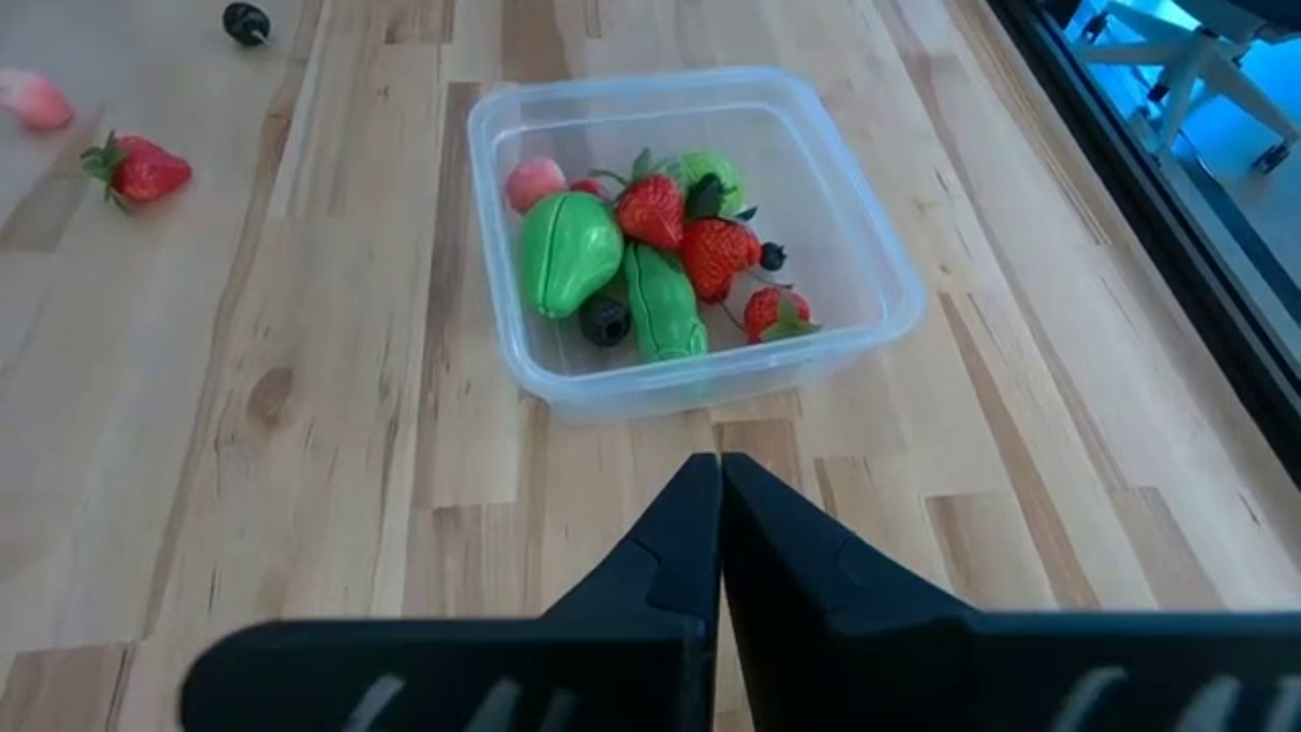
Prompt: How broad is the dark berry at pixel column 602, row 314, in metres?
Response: 0.025 m.

